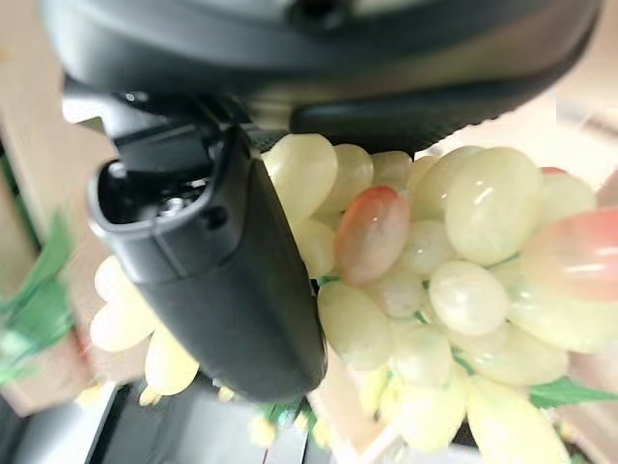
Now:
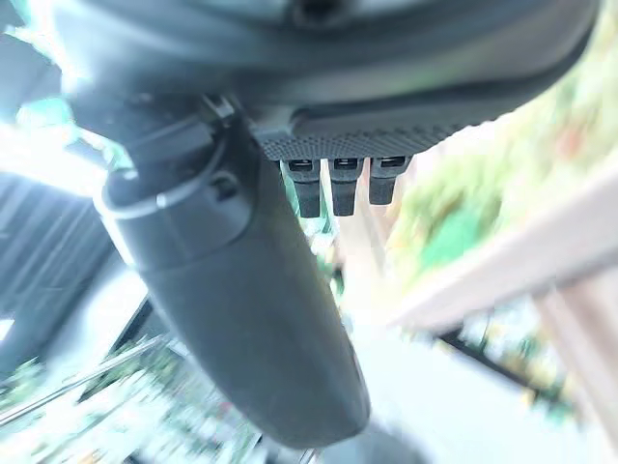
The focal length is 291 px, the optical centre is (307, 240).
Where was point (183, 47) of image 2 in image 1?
on the gripper
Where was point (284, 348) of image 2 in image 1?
moved
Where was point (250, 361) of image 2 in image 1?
moved
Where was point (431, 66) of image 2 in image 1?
on the gripper
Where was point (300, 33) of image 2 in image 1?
on the gripper
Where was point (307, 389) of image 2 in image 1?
moved
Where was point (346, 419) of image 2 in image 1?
on the gripper
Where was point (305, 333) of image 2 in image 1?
moved
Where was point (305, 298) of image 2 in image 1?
on the gripper
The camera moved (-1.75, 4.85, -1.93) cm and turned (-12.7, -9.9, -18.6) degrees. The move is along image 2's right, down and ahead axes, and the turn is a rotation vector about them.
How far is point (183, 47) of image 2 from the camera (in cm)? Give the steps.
Same point in image 1: it moves with the camera, so can't triangulate
Depth by eye ≈ 4.0 cm
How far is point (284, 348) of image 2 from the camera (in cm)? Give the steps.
Same point in image 1: it moved, so can't triangulate
Depth by eye ≈ 7.0 cm
